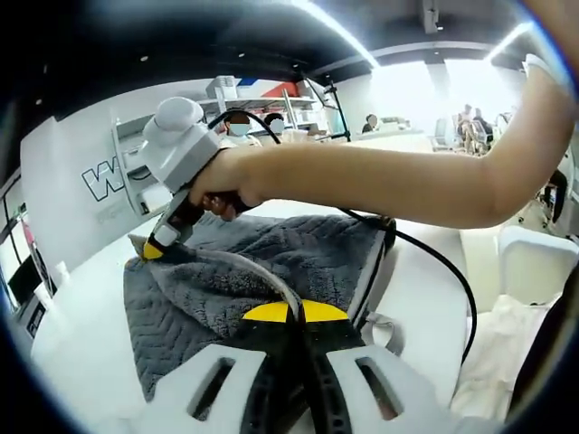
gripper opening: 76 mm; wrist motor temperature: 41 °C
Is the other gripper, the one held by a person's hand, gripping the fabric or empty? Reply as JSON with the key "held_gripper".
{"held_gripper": "gripping the fabric"}
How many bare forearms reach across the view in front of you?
There is one bare forearm reaching across the view.
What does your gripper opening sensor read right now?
76 mm
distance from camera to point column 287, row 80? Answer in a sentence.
I'd say 155.0 inches.
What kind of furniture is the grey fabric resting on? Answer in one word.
Table
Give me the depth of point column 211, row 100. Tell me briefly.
About 83.7 inches from the camera.
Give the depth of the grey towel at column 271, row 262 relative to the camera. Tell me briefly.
Depth: 6.1 inches.
